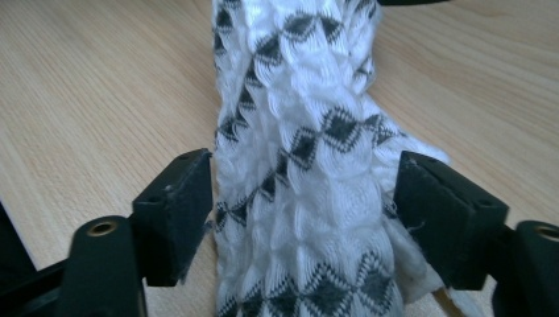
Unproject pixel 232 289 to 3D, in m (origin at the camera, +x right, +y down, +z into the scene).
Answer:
(-0.013, 0.036, 0.079)

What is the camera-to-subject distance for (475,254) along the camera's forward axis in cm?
6.6

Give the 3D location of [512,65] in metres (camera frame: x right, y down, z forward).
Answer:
(0.125, -0.050, 0.153)

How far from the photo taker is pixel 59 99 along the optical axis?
140 mm

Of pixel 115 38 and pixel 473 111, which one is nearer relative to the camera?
pixel 473 111

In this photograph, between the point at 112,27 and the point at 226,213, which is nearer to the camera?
the point at 226,213

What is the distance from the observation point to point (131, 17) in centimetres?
17.3

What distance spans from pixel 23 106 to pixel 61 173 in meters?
0.049

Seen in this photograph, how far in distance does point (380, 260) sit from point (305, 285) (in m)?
0.018

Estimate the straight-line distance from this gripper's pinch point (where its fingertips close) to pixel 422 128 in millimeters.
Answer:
64

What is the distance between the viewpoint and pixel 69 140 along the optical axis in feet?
0.419

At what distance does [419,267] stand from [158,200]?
0.232ft

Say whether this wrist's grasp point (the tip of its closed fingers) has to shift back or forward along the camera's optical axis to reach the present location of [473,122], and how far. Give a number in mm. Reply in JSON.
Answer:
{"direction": "forward", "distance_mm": 21}

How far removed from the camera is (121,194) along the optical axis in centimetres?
11.5

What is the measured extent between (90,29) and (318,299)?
192mm

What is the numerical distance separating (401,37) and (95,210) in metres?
0.176

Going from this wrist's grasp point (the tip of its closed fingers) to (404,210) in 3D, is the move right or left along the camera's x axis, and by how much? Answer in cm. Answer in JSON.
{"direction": "right", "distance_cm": 3.0}

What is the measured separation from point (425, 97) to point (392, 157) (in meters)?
0.060

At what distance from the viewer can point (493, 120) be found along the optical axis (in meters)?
0.134

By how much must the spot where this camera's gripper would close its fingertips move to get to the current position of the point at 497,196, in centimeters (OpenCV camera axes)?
(8.0, 0.9, 0.3)

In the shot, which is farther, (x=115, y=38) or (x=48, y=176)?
(x=115, y=38)

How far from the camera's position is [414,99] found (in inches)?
5.53

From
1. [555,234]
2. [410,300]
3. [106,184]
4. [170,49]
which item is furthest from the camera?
[170,49]

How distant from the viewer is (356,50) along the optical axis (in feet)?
0.330

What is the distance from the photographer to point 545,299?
4.9cm

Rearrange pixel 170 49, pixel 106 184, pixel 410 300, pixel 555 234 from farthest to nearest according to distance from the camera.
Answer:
pixel 170 49 → pixel 106 184 → pixel 410 300 → pixel 555 234

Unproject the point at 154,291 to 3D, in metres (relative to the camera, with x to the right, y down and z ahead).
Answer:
(-0.043, 0.046, 0.098)
